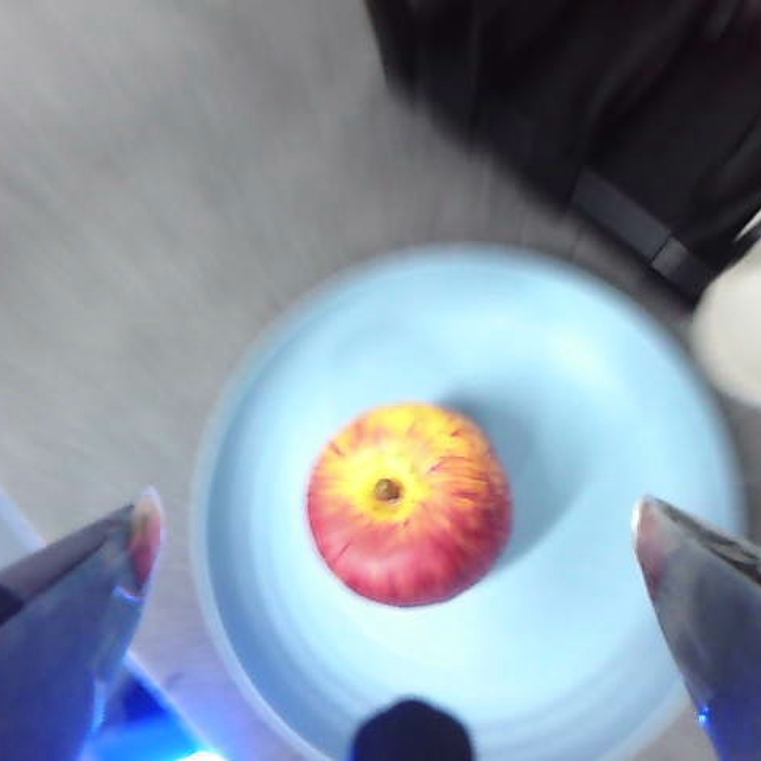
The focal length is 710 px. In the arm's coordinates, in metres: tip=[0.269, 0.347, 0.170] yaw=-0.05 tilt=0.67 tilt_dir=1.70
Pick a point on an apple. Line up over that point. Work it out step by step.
Apple: pixel (411, 504)
Where the gripper would land: (436, 544)
Offset right in the image ≈ -0.009 m
Offset up in the image ≈ 0.012 m
Image right, in the arm's axes = (cos(yaw), sin(yaw)) = (cos(-0.05), sin(-0.05)) = (0.999, -0.050)
Image up, in the arm's axes = (-sin(yaw), cos(yaw)) = (0.050, 0.999)
Move = offset right × image right + offset up × image up = -0.009 × (0.999, -0.050) + 0.012 × (0.050, 0.999) = (-0.008, 0.012) m
New position = tip + move = (0.269, 0.347) + (-0.008, 0.012) = (0.261, 0.359) m
Distance to move = √((-0.008)² + 0.012²) = 0.014 m
Lined up before moving (within 0.02 m)? 0.014 < 0.02, so yes
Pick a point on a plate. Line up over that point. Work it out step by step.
Plate: pixel (581, 413)
Where the gripper would land: (436, 544)
Offset right in the image ≈ 0.052 m
Offset up in the image ≈ 0.055 m
Image right, in the arm's axes = (cos(yaw), sin(yaw)) = (cos(-0.05), sin(-0.05)) = (0.999, -0.050)
Image up, in the arm's axes = (-sin(yaw), cos(yaw)) = (0.050, 0.999)
Move = offset right × image right + offset up × image up = 0.052 × (0.999, -0.050) + 0.055 × (0.050, 0.999) = (0.055, 0.052) m
New position = tip + move = (0.269, 0.347) + (0.055, 0.052) = (0.324, 0.399) m
Distance to move = √(0.055² + 0.052²) = 0.076 m
Lined up before moving (within 0.02 m)? 0.076 ≥ 0.02, so no
